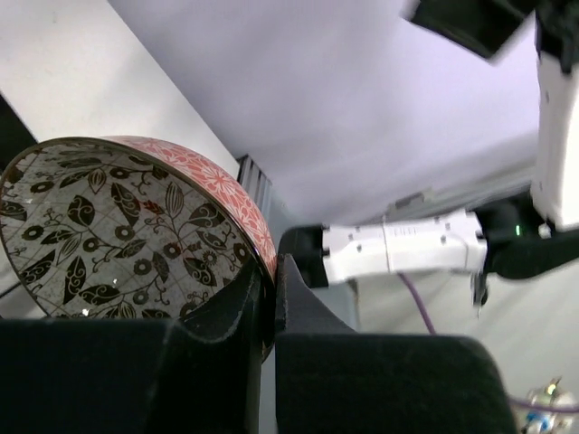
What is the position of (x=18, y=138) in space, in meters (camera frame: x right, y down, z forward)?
(-0.195, -0.058, 0.253)

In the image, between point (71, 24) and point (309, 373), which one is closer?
point (309, 373)

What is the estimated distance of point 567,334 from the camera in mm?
1089

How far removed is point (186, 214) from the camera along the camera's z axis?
0.158 metres

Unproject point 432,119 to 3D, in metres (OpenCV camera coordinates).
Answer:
(0.265, -0.182, 0.645)

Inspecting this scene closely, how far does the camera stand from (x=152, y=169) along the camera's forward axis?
148mm

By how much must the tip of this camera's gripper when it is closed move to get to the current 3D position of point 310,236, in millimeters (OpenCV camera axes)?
(36, 6, 332)

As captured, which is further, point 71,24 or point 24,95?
point 71,24

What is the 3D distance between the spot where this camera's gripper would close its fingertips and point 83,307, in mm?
91

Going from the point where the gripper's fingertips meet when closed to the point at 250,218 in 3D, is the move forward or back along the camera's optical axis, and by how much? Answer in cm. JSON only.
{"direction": "back", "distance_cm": 2.5}

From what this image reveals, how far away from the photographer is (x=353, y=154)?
70.5 cm

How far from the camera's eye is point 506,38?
0.195 metres

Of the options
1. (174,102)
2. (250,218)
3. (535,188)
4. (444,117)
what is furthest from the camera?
(444,117)

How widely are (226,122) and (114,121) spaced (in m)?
0.261

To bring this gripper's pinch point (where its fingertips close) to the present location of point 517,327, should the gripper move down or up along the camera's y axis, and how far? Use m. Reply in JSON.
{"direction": "down", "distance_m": 0.319}

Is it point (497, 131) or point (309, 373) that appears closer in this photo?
point (309, 373)

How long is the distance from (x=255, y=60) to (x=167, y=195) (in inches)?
19.30

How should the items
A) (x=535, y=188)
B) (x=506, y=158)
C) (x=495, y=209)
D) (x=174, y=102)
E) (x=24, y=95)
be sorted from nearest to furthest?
(x=24, y=95), (x=535, y=188), (x=495, y=209), (x=174, y=102), (x=506, y=158)

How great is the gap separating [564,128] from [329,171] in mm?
450

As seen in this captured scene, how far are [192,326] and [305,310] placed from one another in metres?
0.027

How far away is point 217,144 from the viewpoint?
24.89 inches

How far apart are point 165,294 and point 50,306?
4.8 centimetres

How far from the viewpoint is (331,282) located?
18.49 inches

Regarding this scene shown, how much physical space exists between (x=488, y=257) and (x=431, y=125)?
32.5cm

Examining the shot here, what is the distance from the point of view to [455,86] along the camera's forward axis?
599 mm

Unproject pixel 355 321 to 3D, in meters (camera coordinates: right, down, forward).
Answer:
(0.194, 0.293, 1.014)

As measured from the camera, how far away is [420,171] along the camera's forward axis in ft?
2.405
